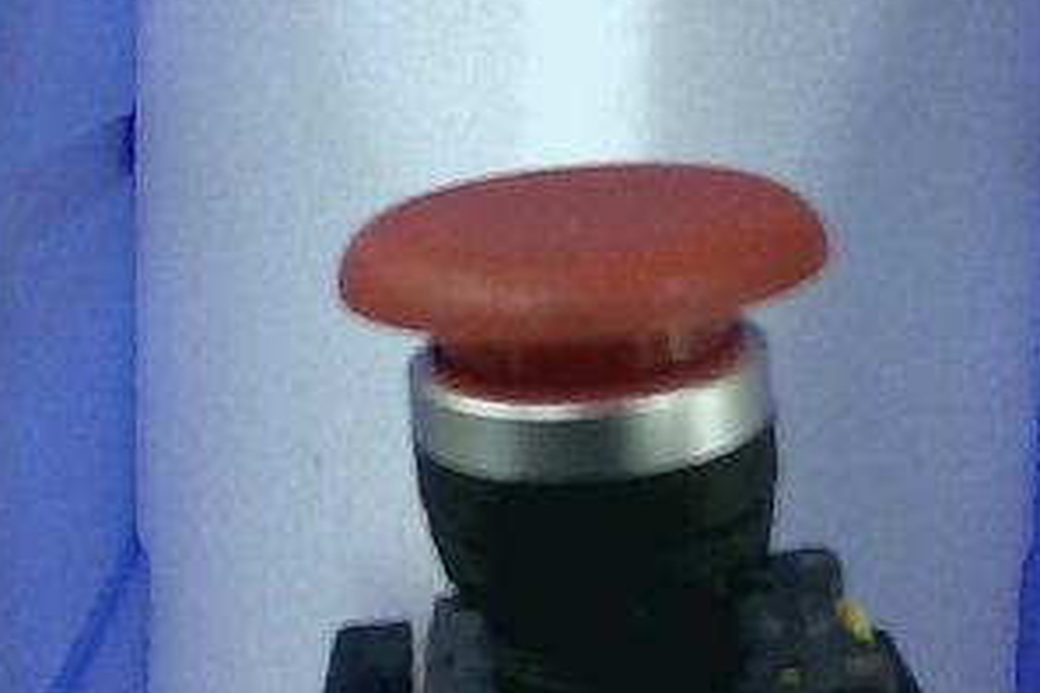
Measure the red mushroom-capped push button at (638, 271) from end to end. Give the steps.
Actual size: about 4.5 cm
Opposite edges: (354, 309), (829, 246)
Apparent size = sqrt((829 - 354)^2 + (309 - 246)^2) = 479 px
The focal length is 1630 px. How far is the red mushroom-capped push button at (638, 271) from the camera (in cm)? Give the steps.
Depth = focal length * actual size / apparent size = 1630 * 4.5 / 479 = 15.3 cm
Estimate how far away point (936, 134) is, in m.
0.312
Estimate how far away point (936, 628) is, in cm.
32.0
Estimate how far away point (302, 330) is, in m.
0.308
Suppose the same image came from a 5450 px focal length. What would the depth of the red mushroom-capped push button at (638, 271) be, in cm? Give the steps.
Depth = focal length * actual size / apparent size = 5450 * 4.5 / 479 = 51.2 cm
